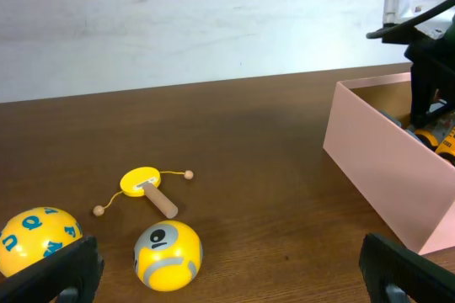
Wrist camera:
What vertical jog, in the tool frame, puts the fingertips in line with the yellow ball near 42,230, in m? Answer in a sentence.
Shift 0.084 m down.
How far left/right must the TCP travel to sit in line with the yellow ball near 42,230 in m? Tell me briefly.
About 0.157 m to the left, I think.
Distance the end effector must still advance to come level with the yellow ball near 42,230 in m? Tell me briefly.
Around 0.101 m to go.
